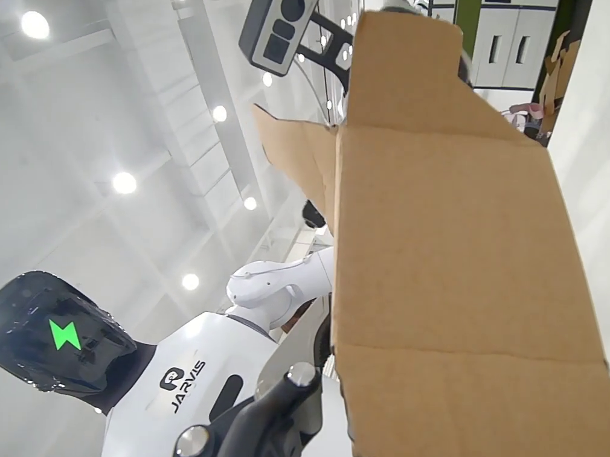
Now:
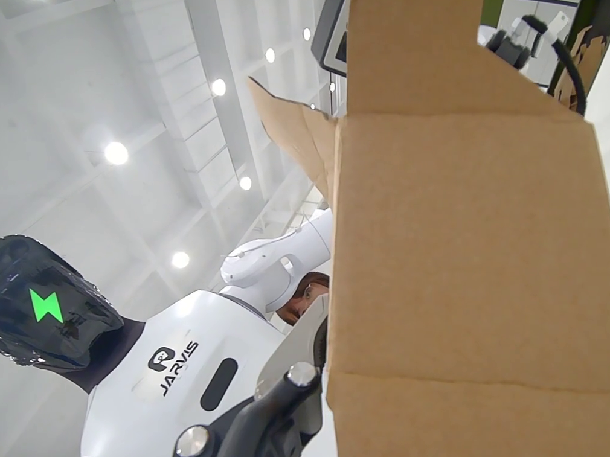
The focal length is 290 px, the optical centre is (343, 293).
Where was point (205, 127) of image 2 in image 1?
[208, 152]
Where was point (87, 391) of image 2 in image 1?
[105, 413]
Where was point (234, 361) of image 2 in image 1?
[239, 377]
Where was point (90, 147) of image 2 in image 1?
[100, 179]
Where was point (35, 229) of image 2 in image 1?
[49, 262]
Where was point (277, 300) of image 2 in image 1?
[280, 318]
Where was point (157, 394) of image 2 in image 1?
[168, 411]
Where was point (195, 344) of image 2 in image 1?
[202, 363]
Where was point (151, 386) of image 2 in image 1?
[163, 405]
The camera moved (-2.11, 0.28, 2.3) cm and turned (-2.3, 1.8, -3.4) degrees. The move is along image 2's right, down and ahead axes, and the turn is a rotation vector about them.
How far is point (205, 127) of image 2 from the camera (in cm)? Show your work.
Same point in image 1: (208, 152)
Lens distortion: small
Corrected for the turn = (208, 152) rotated by (2.3, -1.8, 3.4) degrees = (203, 127)
Disparity in x = 203 - 205 = -2 px, too small to triangulate
Depth ≈ 445.5 cm
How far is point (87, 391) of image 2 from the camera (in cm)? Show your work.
Same point in image 1: (105, 413)
Lens distortion: too large to triangulate
Depth ≈ 43.8 cm
